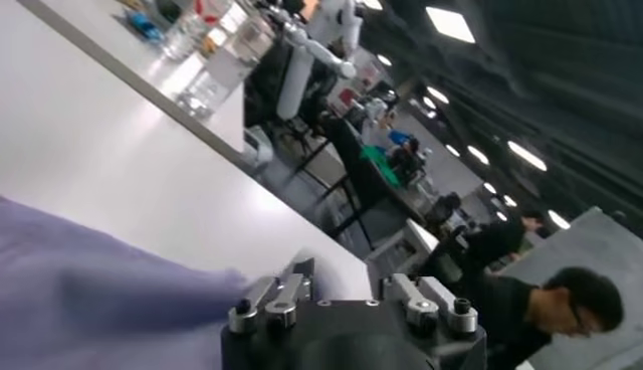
> what is distance of the point at 118,18 to the camera
No need to be exact.
62 cm
> What's the distance to the point at 267,135 from the camera position? No need to be exact.
364 cm
> Judging by depth only, is the point at 420,27 nearer to the viewer than the point at 254,114?
no
> Estimate the camera's range to the point at 560,46. No need to be exact.
449 cm
> In the actual world, the point at 254,114 is how far from the point at 118,18? No need to be exact.
181 cm
> Answer this for the image: the point at 306,136 closer to the camera than the point at 190,29?
no
> Estimate how far the point at 560,46 lies from the point at 267,135 in the physical scene. No need to be exact.
418 cm
> How much is the distance from the point at 420,27 to the point at 306,136? No need to be exact.
425 cm
